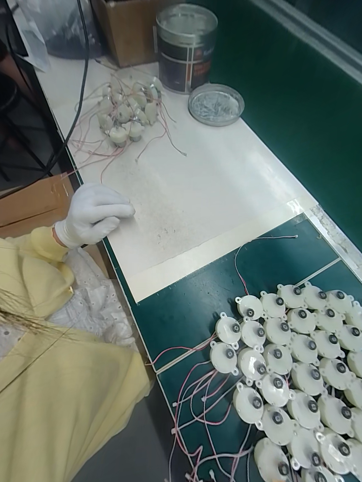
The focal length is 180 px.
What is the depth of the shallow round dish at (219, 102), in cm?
42.6
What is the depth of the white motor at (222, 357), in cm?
23.0
